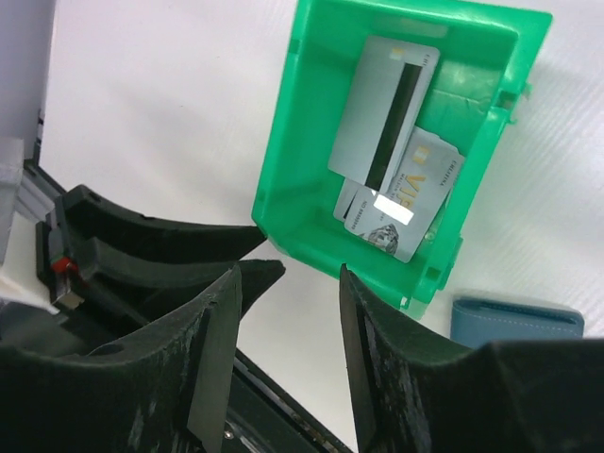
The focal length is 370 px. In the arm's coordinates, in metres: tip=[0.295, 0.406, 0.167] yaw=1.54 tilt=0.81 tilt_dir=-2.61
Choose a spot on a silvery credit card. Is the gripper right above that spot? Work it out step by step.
Silvery credit card: pixel (393, 219)
Going straight down, the gripper lands at: (392, 217)
Gap right in the picture: about 0.001 m
Gap up in the picture: about -0.002 m
Picture right, in the arm's axes = (cos(yaw), sin(yaw)) = (cos(1.54), sin(1.54)) = (0.031, 1.000)
Picture up, in the arm's axes = (-sin(yaw), cos(yaw)) = (-1.000, 0.031)
Move = gap right * picture right + gap up * picture up = 0.001 * (0.031, 1.000) + (-0.002) * (-1.000, 0.031) = (0.002, 0.001) m
Goal = tip + move = (0.295, 0.406) + (0.002, 0.001) = (0.297, 0.407) m
Length of the move = sqrt(0.002^2 + 0.001^2) = 0.002 m
Lined up (within 0.02 m)? 0.002 < 0.02, so yes
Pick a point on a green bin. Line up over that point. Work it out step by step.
Green bin: pixel (487, 42)
Going straight down, the gripper lands at: (392, 217)
Gap right in the picture: about 0.059 m
Gap up in the picture: about 0.101 m
Picture right, in the arm's axes = (cos(yaw), sin(yaw)) = (cos(1.54), sin(1.54)) = (0.031, 1.000)
Picture up, in the arm's axes = (-sin(yaw), cos(yaw)) = (-1.000, 0.031)
Move = gap right * picture right + gap up * picture up = 0.059 * (0.031, 1.000) + 0.101 * (-1.000, 0.031) = (-0.099, 0.062) m
Goal = tip + move = (0.295, 0.406) + (-0.099, 0.062) = (0.196, 0.468) m
Length of the move = sqrt((-0.099)^2 + 0.062^2) = 0.117 m
Lined up before the move (within 0.02 m)? 0.117 >= 0.02, so no
